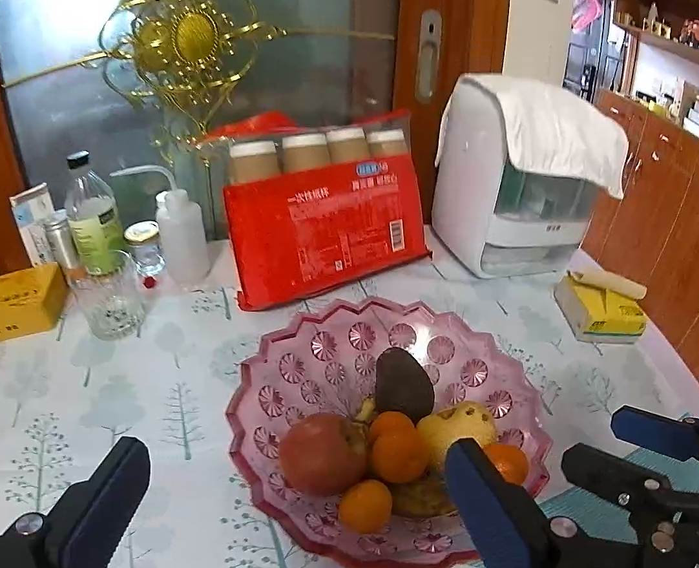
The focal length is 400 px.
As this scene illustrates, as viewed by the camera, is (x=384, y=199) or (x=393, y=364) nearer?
(x=393, y=364)

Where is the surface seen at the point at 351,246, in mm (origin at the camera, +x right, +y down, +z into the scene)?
(3, -48, 507)

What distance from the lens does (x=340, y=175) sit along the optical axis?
1.562 ft

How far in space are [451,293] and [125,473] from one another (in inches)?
20.30

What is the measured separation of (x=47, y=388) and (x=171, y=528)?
23.9 centimetres

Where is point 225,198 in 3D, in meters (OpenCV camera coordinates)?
(-0.137, -0.099, 0.428)

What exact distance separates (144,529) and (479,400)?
0.334m

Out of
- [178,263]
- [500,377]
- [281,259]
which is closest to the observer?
[500,377]

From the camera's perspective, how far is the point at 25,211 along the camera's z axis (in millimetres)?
450

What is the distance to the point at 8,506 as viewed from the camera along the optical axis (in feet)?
0.747

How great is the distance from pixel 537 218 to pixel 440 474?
397 millimetres

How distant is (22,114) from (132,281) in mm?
344

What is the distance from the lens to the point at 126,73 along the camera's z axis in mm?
453

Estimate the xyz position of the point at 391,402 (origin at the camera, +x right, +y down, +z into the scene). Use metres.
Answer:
(0.039, 0.106, 0.346)

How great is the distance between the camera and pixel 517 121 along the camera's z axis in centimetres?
42.7

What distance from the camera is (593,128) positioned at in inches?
19.03

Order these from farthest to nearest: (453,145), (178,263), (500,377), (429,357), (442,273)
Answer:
(442,273) > (453,145) > (178,263) > (429,357) > (500,377)

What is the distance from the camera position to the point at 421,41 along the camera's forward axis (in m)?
0.537

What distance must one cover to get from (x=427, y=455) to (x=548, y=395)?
0.749 feet

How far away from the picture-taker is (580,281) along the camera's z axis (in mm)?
512

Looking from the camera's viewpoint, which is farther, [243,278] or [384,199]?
[384,199]

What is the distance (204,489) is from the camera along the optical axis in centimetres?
29.5

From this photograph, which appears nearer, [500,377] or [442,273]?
[500,377]
